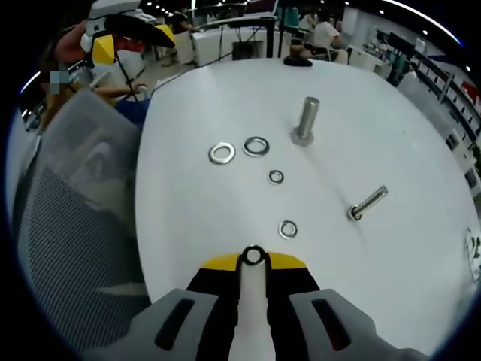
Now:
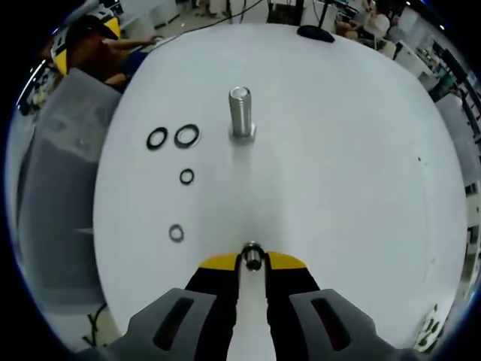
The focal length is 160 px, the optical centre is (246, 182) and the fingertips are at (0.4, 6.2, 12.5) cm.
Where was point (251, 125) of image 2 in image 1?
[313, 128]
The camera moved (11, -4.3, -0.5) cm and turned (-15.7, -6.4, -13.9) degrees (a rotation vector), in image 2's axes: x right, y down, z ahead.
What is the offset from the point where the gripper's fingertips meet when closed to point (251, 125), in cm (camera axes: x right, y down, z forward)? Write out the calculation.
Match in image 1: (313, 128)
Lens distortion: too large to triangulate
Estimated depth ≈ 15.5 cm
Right of the camera ≈ 0.5 cm
Down from the camera ≈ -5.7 cm
From the fingertips = (right, down, depth) - fingertips = (0.5, -5.7, 15.5) - (0.4, 6.2, 12.5) = (0.1, -11.9, 3.0) cm
Between the fingers? no
